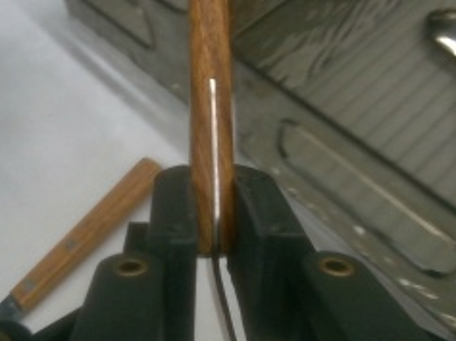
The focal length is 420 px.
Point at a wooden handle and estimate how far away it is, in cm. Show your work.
Position in the image: (129, 193)
Edge pixels: (20, 304), (157, 164)
Apparent size = √((157 - 20)² + (304 - 164)²) = 196 px
True size ≈ 9.6 cm
Distance from the camera = focal length × true size / apparent size = 420 × 9.6 / 196 = 20.6 cm
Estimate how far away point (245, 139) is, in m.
0.22
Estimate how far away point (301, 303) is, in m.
0.07
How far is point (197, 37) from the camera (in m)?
0.09
